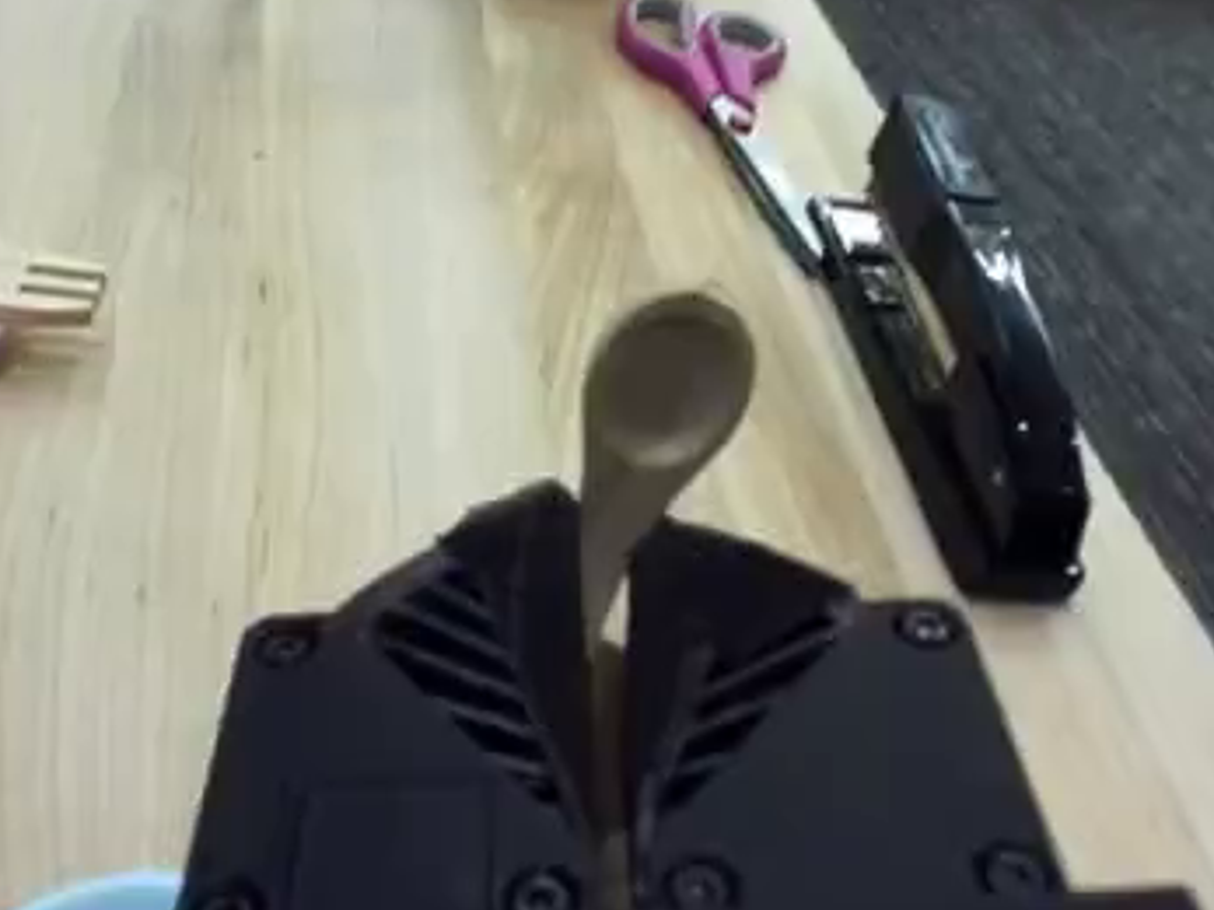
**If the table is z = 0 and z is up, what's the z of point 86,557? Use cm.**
0.0

